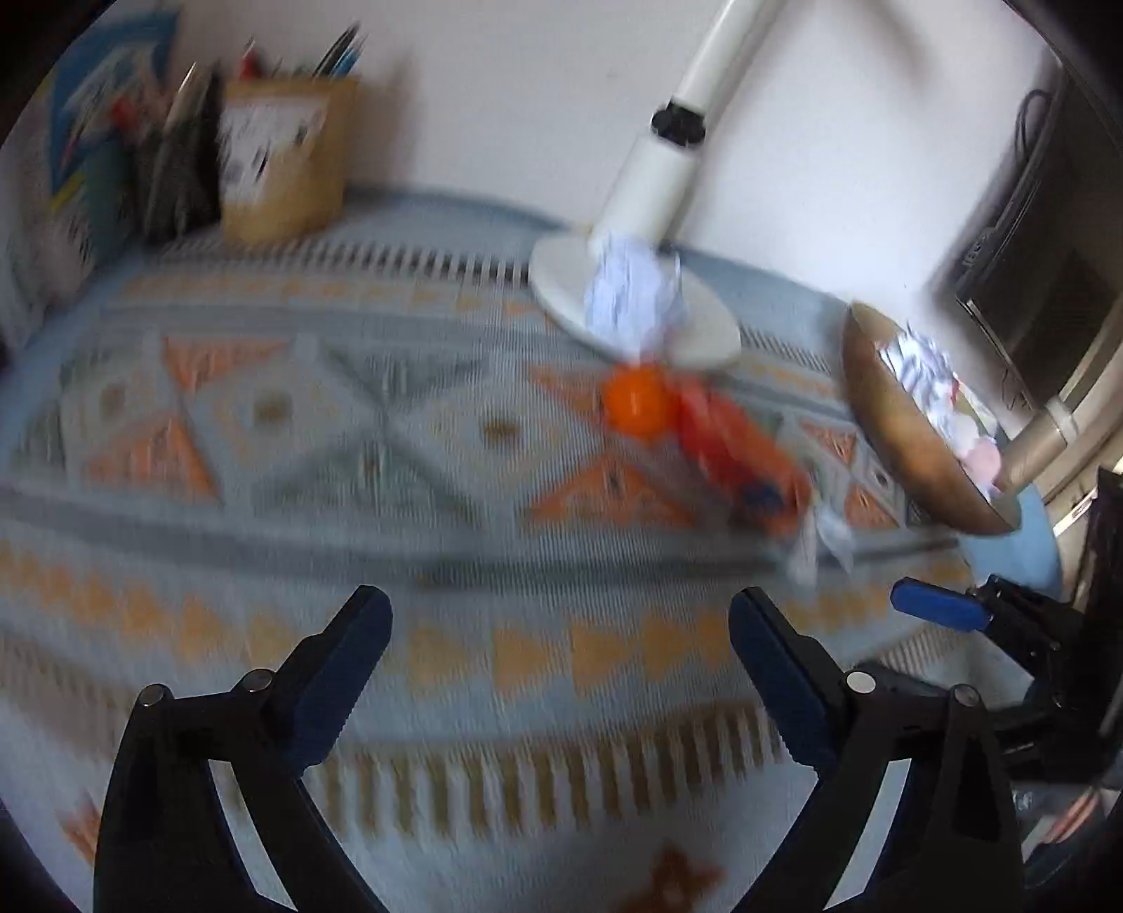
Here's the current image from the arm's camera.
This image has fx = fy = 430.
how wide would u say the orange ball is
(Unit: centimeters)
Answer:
3.8 centimeters
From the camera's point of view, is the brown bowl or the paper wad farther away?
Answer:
The brown bowl
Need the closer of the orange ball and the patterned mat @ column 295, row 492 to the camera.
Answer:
The patterned mat
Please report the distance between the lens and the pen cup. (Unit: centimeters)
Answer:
16.5 centimeters
